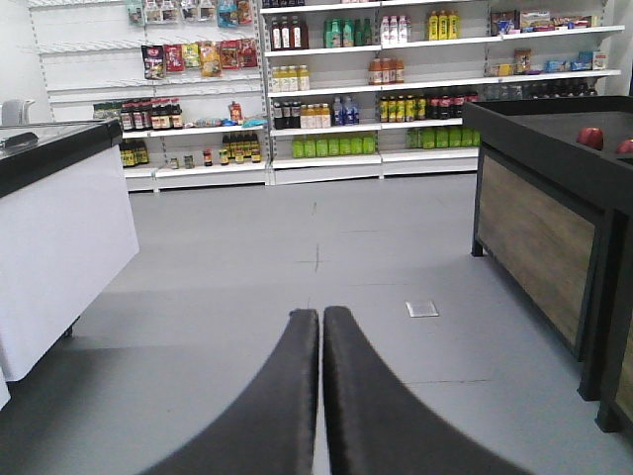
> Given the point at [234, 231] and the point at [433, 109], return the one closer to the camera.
The point at [234, 231] is closer to the camera.
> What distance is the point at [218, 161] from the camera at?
Close to 4.17 metres.
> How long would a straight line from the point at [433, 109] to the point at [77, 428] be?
About 3.38 metres, straight-line.
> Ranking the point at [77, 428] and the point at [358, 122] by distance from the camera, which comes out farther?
The farther one is the point at [358, 122].
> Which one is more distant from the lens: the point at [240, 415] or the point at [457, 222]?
The point at [457, 222] is farther.
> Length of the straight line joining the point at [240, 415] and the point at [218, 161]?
They're about 4.21 metres apart.
